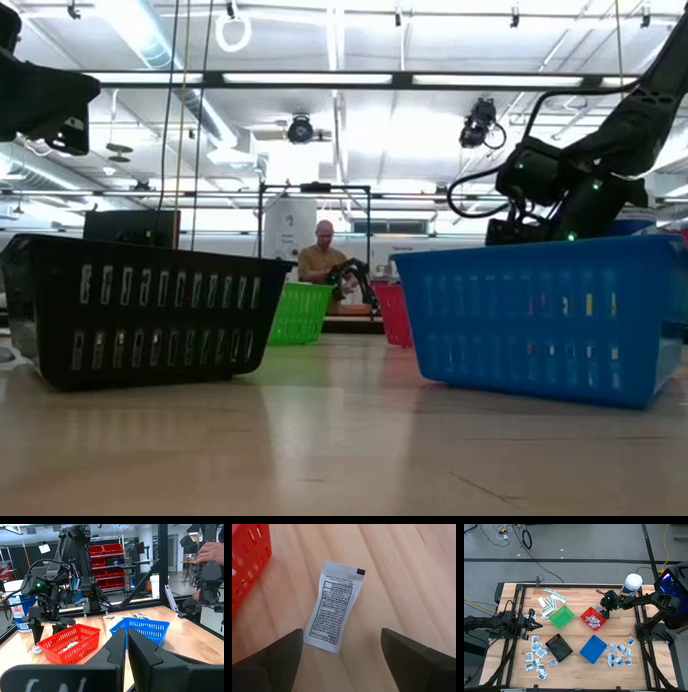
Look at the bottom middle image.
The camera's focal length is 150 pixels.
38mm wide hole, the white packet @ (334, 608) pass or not yes
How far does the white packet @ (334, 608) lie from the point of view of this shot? 0.115m
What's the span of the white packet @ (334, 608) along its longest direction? 0.068m
